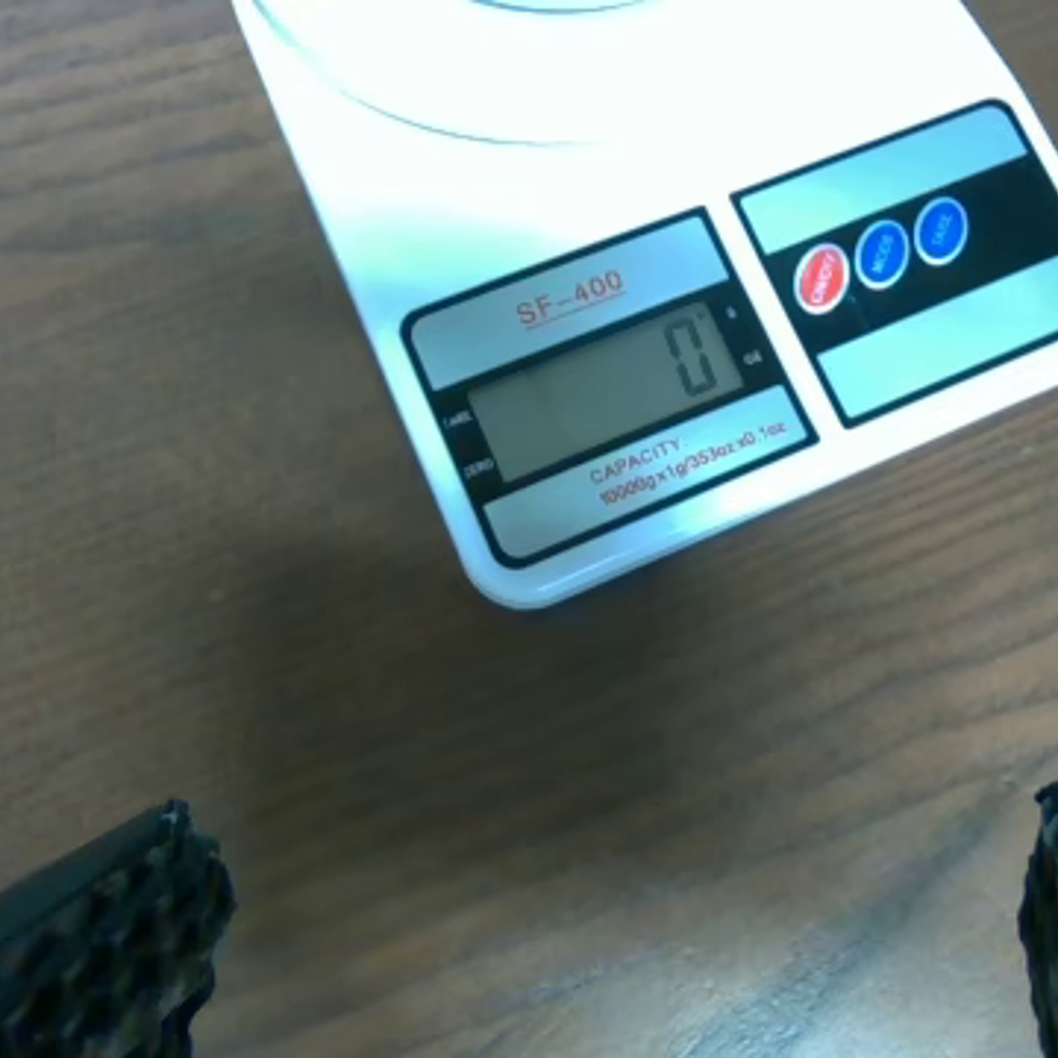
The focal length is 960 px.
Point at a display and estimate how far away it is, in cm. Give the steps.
Location: (656, 368)
Endpoints: (487, 437), (724, 341)
Size in the image = √((724 − 487)² + (437 − 341)²) = 256 px
True size ≈ 5.1 cm
Depth = focal length × true size / size in the image = 960 × 5.1 / 256 = 19.1 cm
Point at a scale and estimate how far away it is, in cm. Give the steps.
Location: (721, 248)
Endpoints: (361, 316), (992, 49)
Size in the image = √((992 − 361)² + (316 − 49)²) = 685 px
True size ≈ 15.1 cm
Depth = focal length × true size / size in the image = 960 × 15.1 / 685 = 21.2 cm
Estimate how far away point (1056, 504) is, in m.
0.20
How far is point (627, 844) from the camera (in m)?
0.18
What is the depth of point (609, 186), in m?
0.20
